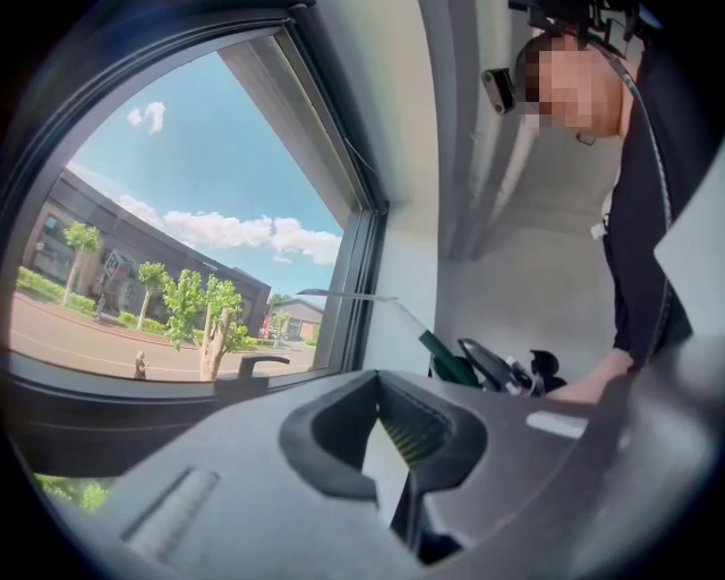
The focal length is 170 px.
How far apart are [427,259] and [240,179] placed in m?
0.66

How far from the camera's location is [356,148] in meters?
0.46

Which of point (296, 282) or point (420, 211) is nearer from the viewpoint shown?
point (296, 282)

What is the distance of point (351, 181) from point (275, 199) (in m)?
0.30

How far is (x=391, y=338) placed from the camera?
590 mm

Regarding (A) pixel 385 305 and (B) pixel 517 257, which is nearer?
(A) pixel 385 305

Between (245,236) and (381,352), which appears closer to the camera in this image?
(245,236)

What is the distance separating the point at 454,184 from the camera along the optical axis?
2.625 feet

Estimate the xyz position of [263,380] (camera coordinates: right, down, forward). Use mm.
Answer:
(-204, 177, 275)

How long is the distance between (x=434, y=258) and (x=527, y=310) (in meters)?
1.41

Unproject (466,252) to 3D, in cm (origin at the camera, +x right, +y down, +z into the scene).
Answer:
(87.4, -33.0, 139.9)

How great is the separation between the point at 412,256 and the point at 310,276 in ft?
1.31

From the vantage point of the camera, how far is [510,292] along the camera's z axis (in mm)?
1340

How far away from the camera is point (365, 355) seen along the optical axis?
0.59 meters

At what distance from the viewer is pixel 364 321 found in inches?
24.27

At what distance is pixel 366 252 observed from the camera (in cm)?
66.4

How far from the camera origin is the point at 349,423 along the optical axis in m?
0.07

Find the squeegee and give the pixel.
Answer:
[445, 356]
